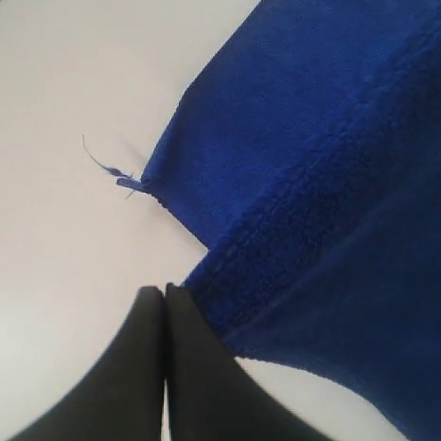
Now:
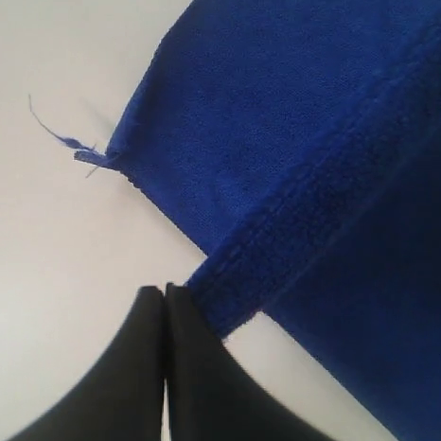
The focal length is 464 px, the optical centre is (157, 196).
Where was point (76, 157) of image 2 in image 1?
[117, 183]
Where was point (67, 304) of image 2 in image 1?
[108, 302]
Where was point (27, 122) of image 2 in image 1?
[76, 156]
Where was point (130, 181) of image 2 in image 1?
[159, 202]
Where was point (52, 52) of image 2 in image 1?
[97, 101]
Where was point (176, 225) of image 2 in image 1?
[197, 238]
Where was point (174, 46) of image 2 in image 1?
[195, 97]
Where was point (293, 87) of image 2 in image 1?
[289, 129]
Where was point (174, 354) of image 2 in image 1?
on the gripper
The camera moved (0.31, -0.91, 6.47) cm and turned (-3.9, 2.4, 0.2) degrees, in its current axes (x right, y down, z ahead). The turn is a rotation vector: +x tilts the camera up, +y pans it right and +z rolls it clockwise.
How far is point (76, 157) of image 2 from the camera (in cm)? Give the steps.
In image 1: (117, 183)
Lens distortion: small
Without the rotation = (117, 183) rotated by (3.9, -2.4, -0.2) degrees = (97, 151)
Parallax in x = 97 - 76 = 21 px
Pixels from centre = 97 - 157 = -60 px
Depth = (focal length * move right - pixels from centre * move ahead) / parallax = (464 * 0.31 - (-60) * 6.47) / 21 = (143.84 - (-388.2)) / 21 = 532.04 / 21 = 25.3 cm
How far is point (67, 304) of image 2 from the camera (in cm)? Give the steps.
In image 1: (108, 302)
Lens distortion: small
Without the rotation = (108, 302) rotated by (3.9, -2.4, -0.2) degrees = (89, 270)
Parallax in y = 270 - 304 = -34 px
Pixels from centre = 270 - 196 = 74 px
Depth = (focal length * move down - pixels from centre * move ahead) / parallax = (464 * (-0.91) - 74 * 6.47) / (-34) = (-422.24 - 478.78) / (-34) = -901.02 / (-34) = 26.5 cm
